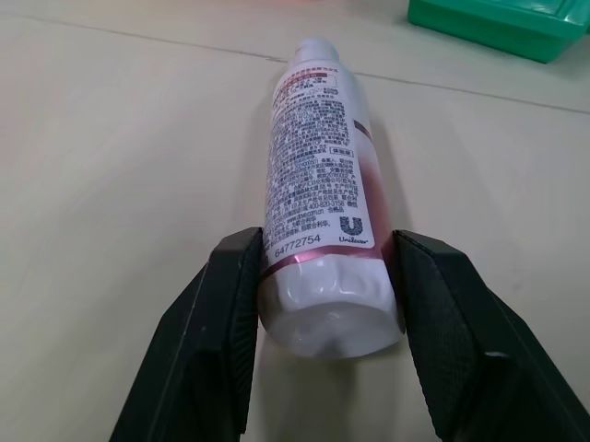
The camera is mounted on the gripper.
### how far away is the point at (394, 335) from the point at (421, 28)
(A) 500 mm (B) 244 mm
B

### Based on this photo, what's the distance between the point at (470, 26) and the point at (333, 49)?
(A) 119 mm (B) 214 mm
A

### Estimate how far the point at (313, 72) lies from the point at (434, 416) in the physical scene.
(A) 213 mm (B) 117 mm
B

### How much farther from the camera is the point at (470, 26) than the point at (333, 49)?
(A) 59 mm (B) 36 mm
A

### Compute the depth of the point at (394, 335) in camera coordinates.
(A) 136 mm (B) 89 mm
B

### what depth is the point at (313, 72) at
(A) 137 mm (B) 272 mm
A

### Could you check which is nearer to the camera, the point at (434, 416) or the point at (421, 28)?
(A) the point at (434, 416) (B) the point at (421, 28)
A

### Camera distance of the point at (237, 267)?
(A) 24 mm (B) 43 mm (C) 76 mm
C

